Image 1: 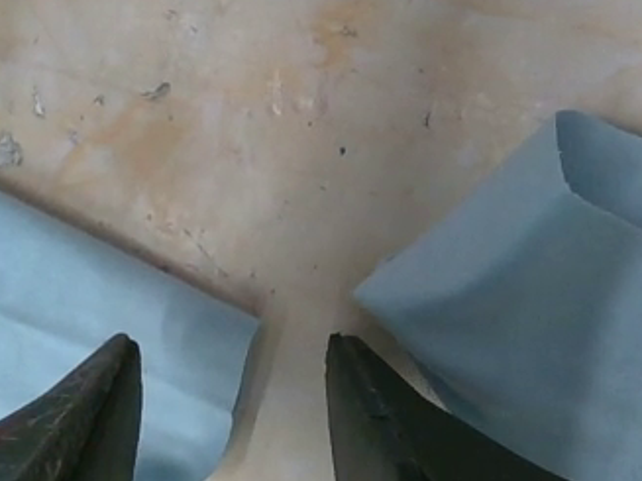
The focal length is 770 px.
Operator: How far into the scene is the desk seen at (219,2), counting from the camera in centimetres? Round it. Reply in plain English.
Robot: Relative to the camera, the desk seen at (219,2) sits at a depth of 15 centimeters.
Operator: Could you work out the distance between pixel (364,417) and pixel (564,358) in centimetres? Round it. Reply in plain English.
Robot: The estimated distance from pixel (564,358) to pixel (364,417) is 4 centimeters.
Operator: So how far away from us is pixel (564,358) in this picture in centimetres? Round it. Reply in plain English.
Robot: The picture puts pixel (564,358) at a depth of 12 centimeters.
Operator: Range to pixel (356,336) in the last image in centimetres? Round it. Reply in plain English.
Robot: Seen from the camera, pixel (356,336) in the last image lies at a depth of 15 centimeters.
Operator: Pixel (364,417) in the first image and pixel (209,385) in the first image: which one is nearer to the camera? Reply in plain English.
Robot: When pixel (364,417) in the first image and pixel (209,385) in the first image are compared by distance to the camera, the closer is pixel (364,417) in the first image.
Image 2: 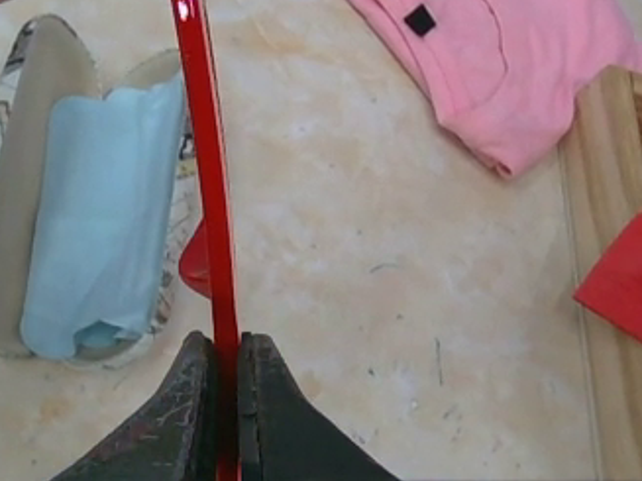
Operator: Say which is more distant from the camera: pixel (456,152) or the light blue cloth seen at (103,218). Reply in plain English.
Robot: Of pixel (456,152) and the light blue cloth seen at (103,218), the one sitting further away is pixel (456,152).
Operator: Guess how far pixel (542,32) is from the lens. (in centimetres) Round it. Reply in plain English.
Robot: The estimated depth of pixel (542,32) from the camera is 50 centimeters.
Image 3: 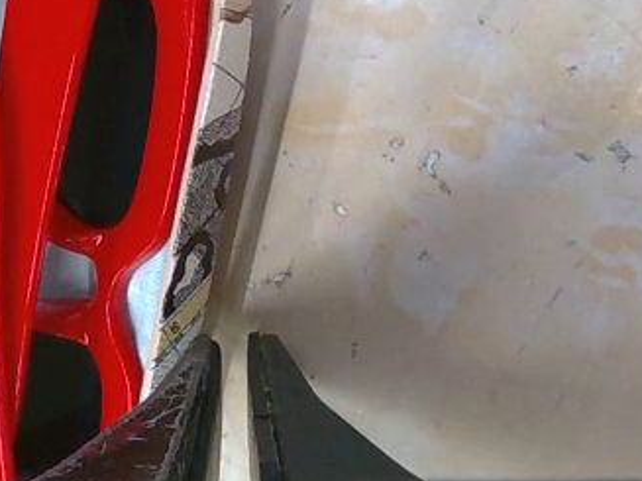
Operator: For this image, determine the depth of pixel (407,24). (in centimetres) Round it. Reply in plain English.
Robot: The z-distance from the camera to pixel (407,24) is 12 centimeters.
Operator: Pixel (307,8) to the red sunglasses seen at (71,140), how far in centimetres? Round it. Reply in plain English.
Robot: Taking depth into account, pixel (307,8) and the red sunglasses seen at (71,140) are 5 centimeters apart.
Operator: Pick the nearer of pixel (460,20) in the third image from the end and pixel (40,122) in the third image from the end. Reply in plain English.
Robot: Between pixel (460,20) in the third image from the end and pixel (40,122) in the third image from the end, the lens is nearest to pixel (460,20) in the third image from the end.
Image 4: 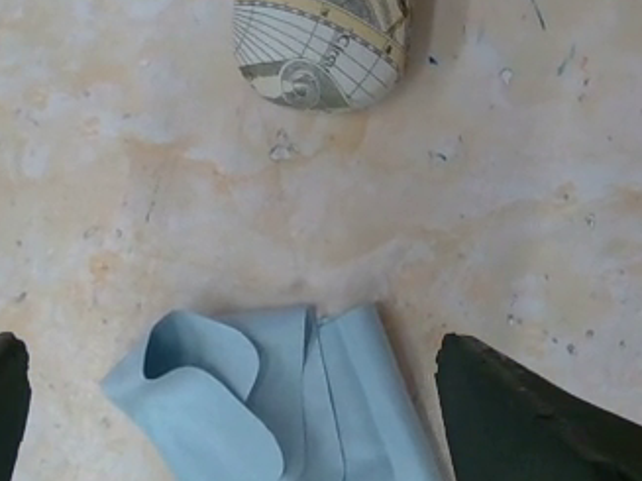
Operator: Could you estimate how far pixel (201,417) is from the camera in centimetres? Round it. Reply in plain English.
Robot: The range from the camera to pixel (201,417) is 27 centimeters.
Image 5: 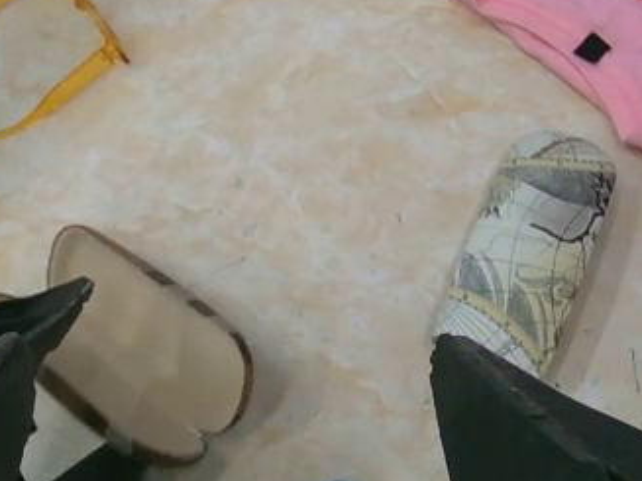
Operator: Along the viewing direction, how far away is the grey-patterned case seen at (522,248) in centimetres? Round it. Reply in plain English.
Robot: Looking through the camera, the grey-patterned case seen at (522,248) is about 40 centimeters away.
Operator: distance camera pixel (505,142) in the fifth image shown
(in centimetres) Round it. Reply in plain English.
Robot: By my estimate, pixel (505,142) in the fifth image shown is 49 centimeters from the camera.
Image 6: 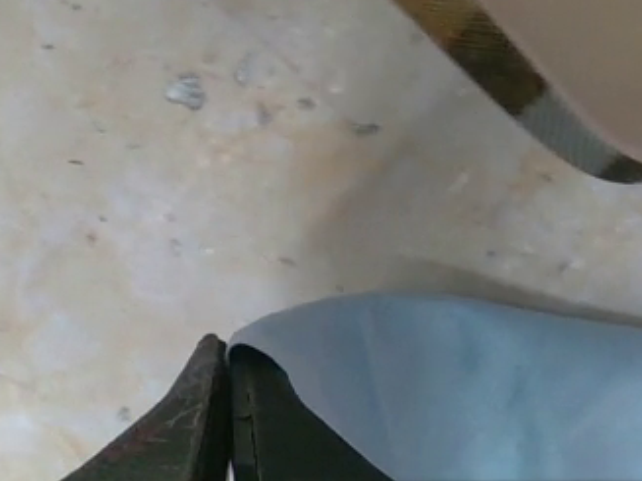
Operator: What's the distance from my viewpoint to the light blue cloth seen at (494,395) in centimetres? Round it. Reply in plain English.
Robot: Seen from the camera, the light blue cloth seen at (494,395) lies at a depth of 18 centimeters.
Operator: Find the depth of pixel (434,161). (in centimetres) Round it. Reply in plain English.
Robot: The estimated depth of pixel (434,161) from the camera is 18 centimeters.
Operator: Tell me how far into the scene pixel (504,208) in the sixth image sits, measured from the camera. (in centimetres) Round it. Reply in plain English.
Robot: Along the camera's viewing axis, pixel (504,208) in the sixth image is 18 centimeters out.
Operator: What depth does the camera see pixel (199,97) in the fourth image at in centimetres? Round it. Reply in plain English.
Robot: Pixel (199,97) in the fourth image sits 30 centimeters from the camera.
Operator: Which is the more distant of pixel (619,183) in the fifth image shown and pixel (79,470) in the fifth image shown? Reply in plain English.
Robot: Looking at pixel (619,183) in the fifth image shown and pixel (79,470) in the fifth image shown, the one further back is pixel (619,183) in the fifth image shown.
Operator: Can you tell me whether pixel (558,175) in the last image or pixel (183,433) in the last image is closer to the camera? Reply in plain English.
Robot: Between pixel (558,175) in the last image and pixel (183,433) in the last image, the one closer to the camera is pixel (183,433) in the last image.
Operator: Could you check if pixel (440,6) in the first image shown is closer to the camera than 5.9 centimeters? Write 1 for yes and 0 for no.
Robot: 0
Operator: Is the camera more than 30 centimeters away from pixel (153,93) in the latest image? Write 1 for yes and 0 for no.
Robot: 0
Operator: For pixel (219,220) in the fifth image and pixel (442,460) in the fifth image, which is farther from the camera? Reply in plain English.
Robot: Between pixel (219,220) in the fifth image and pixel (442,460) in the fifth image, the more distant from the lens is pixel (219,220) in the fifth image.
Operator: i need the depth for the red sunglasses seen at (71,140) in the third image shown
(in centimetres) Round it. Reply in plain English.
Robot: The distance from the camera to the red sunglasses seen at (71,140) in the third image shown is 13 centimeters.
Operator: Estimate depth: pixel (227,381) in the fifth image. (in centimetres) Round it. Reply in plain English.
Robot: The estimated depth of pixel (227,381) in the fifth image from the camera is 39 centimeters.
